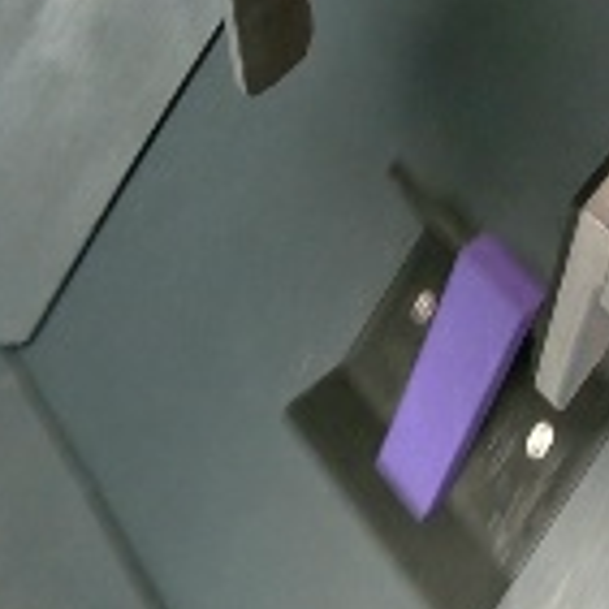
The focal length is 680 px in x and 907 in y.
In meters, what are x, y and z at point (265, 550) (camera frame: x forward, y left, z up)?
(0.369, 0.021, -0.101)

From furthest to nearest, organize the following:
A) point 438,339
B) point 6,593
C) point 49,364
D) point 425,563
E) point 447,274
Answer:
point 49,364 > point 6,593 > point 447,274 > point 425,563 > point 438,339

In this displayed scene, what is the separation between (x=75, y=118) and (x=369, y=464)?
0.788 feet

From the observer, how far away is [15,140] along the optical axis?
420 mm

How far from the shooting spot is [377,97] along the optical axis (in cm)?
37.6

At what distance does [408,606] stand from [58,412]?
0.792ft

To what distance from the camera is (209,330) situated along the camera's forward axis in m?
0.402

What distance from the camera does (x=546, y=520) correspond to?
0.303m

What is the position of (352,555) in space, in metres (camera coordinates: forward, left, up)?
(0.348, -0.025, -0.098)

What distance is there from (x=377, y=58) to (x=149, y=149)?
15.5cm

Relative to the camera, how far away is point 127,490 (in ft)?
1.350

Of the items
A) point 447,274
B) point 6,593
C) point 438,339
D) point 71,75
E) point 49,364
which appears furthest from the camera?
point 49,364

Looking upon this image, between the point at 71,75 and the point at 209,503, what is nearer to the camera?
the point at 209,503

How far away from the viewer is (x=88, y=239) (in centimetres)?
45.0

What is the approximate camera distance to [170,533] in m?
0.395

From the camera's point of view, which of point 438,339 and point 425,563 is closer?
point 438,339

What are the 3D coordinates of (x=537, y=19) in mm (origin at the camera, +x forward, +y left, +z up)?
(343, -122, 112)

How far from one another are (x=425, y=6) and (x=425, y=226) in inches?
3.82

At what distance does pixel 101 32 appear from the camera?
0.411m

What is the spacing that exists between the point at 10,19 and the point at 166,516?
232mm

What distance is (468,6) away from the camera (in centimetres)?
36.0

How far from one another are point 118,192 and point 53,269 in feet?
0.179

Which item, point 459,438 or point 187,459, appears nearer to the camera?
point 459,438
